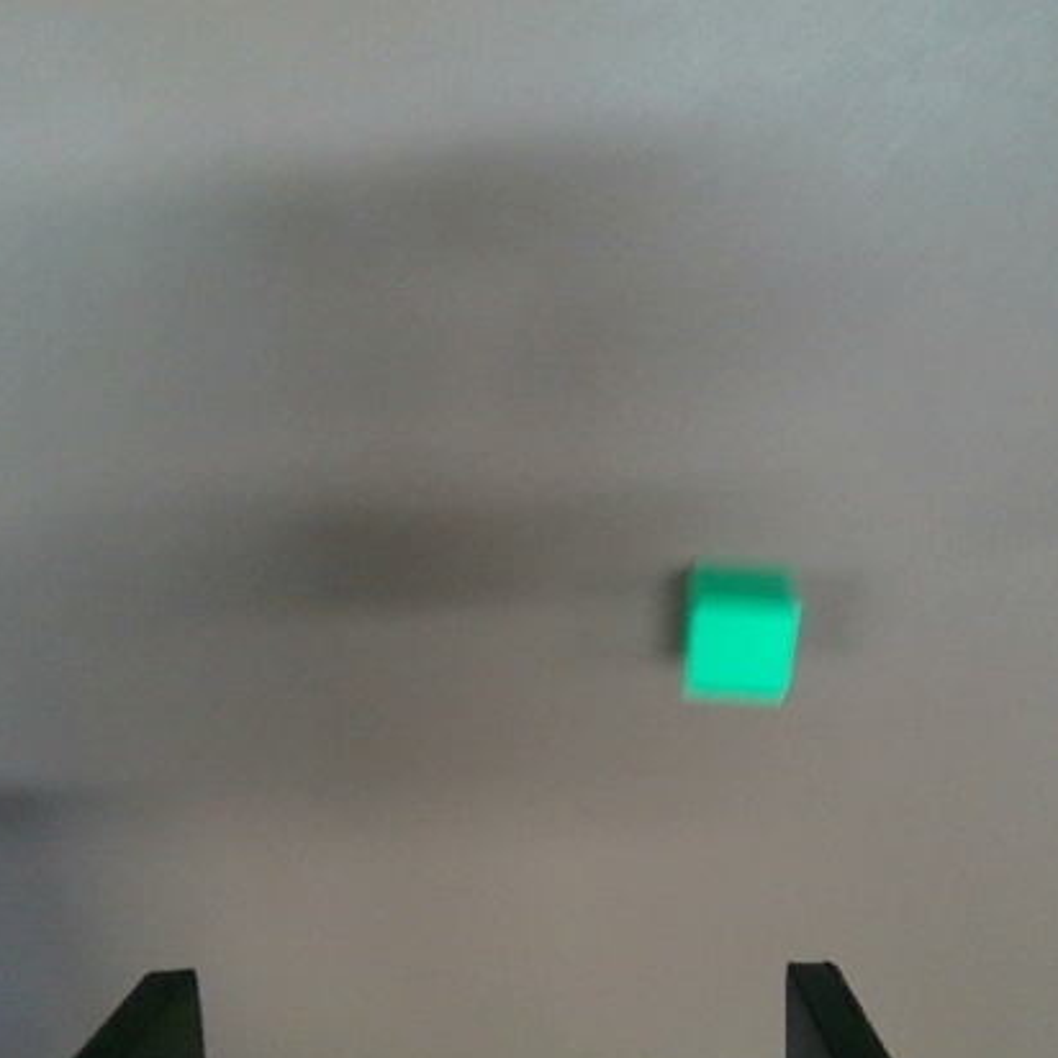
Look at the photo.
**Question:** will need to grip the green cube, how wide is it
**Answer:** 4 centimeters

